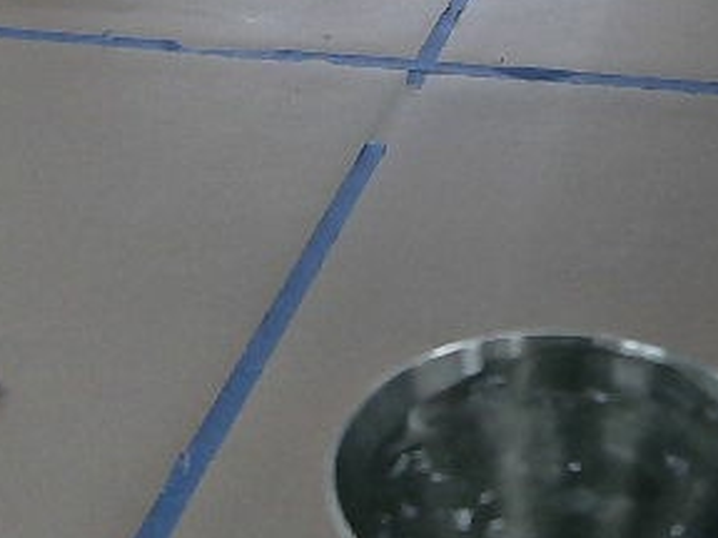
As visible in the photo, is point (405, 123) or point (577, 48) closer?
point (405, 123)

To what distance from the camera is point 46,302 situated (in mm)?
448

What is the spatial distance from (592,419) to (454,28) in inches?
18.61

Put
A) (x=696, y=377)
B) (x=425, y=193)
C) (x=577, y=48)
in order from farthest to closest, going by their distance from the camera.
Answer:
(x=577, y=48)
(x=425, y=193)
(x=696, y=377)

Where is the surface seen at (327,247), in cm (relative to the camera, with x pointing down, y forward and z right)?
(-0.8, 45.8, -1.2)

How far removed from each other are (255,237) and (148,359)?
7.4cm

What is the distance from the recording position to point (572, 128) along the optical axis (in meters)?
0.505

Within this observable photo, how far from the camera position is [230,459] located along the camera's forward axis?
37.5 cm

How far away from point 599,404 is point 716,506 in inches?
0.71

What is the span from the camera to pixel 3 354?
42.8cm

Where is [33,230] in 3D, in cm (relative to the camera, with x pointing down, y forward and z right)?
(-1.6, 48.8, -13.2)

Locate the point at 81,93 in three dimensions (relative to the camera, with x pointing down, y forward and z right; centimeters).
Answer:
(-8.6, 57.7, -13.5)

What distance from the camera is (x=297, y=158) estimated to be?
20.08 inches

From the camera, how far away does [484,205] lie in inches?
18.38

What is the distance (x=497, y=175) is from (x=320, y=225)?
0.078 m

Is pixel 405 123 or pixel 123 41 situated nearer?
pixel 405 123

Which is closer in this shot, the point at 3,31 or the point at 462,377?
the point at 462,377

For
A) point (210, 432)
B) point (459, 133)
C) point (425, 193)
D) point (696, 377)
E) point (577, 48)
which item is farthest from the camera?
point (577, 48)

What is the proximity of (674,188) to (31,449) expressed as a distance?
0.261 metres

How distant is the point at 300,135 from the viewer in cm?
52.5

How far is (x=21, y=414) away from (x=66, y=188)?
0.447 feet

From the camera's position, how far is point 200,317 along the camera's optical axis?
43.2 cm

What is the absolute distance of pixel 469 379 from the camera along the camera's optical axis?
14.0 centimetres
